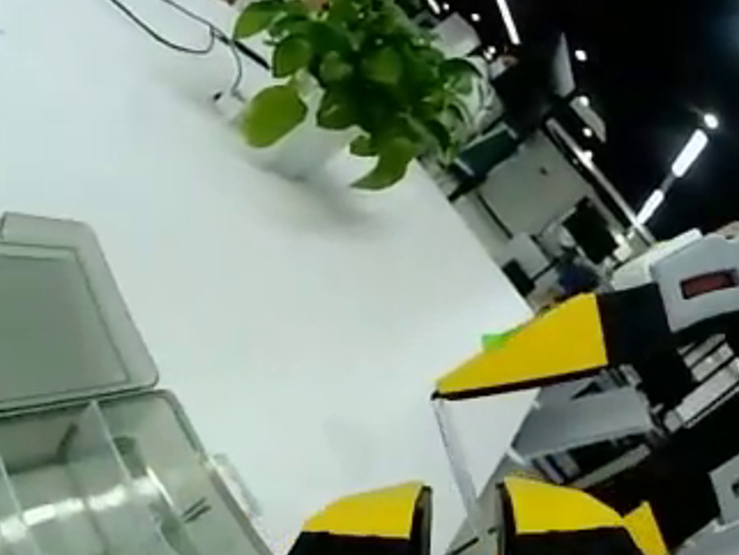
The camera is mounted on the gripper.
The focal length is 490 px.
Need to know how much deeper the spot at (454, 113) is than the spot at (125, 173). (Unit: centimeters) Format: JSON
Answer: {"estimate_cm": 25.3}
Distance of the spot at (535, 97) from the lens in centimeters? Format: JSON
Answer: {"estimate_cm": 185.7}
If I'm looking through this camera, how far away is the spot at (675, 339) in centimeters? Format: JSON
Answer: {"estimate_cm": 11.9}
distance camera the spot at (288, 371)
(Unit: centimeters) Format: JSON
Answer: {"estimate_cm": 39.7}
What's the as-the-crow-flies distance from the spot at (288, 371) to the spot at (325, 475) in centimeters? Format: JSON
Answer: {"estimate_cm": 9.4}
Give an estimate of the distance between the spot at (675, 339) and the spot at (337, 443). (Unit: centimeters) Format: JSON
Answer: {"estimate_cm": 30.9}
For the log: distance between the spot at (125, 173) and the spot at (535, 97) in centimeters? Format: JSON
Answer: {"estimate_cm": 185.4}
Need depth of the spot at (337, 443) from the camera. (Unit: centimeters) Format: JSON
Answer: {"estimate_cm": 38.0}
